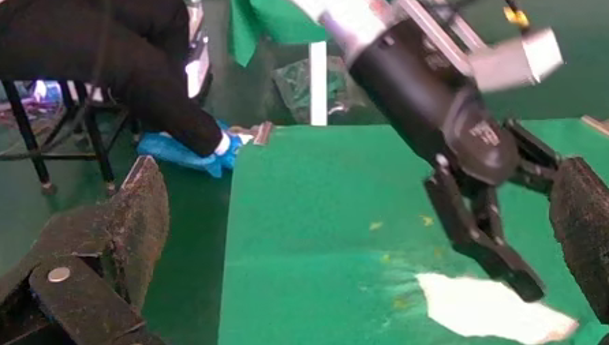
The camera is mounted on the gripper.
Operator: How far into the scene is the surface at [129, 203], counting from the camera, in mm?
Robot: 125 mm
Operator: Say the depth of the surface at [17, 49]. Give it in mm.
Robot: 1061 mm
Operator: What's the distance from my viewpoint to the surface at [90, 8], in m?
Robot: 1.101 m
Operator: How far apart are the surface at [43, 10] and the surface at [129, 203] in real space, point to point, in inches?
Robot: 41.9 in
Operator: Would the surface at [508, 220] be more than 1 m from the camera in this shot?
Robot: no
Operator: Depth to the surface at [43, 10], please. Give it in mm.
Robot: 1052 mm
